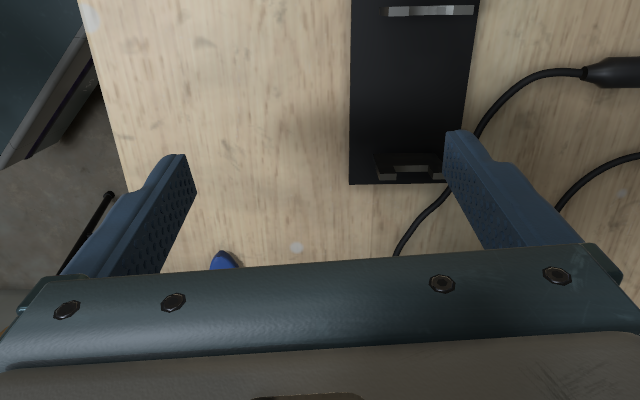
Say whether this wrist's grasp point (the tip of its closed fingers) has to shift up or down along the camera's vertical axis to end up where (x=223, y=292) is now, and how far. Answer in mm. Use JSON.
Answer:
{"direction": "down", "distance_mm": 33}

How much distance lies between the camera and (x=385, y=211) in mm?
275

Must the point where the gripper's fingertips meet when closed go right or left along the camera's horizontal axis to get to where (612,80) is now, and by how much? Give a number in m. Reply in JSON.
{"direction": "right", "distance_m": 0.168}

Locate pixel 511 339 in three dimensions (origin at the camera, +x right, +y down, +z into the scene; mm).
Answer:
(30, 22, 61)

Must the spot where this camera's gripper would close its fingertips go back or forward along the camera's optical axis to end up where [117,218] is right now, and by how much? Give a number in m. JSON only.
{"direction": "back", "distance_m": 0.041}

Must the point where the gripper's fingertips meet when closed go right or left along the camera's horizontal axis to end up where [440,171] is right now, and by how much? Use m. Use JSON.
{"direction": "right", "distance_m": 0.071}

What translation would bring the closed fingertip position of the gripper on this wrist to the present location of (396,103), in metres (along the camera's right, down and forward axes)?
(0.048, -0.043, 0.071)

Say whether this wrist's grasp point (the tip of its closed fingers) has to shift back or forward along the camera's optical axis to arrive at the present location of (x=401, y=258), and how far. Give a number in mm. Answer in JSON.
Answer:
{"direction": "back", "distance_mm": 86}

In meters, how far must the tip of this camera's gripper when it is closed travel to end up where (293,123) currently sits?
0.091

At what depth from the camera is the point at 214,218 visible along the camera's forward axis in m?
0.277

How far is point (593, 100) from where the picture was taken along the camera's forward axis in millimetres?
240

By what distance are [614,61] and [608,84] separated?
12 mm

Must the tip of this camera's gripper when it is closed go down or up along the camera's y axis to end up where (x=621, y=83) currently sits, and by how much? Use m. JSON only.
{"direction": "up", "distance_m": 0.051}

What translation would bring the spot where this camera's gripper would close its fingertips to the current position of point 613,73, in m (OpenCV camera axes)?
(0.167, -0.056, 0.053)

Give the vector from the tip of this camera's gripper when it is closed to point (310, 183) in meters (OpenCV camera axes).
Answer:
(-0.005, 0.004, 0.102)

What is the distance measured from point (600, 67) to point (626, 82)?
0.056 feet

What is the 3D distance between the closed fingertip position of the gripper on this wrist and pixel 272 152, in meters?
0.098

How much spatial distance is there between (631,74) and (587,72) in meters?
0.022

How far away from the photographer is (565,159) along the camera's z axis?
10.12 inches

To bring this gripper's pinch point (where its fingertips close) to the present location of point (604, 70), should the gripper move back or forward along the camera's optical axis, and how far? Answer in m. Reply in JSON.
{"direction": "forward", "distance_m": 0.055}
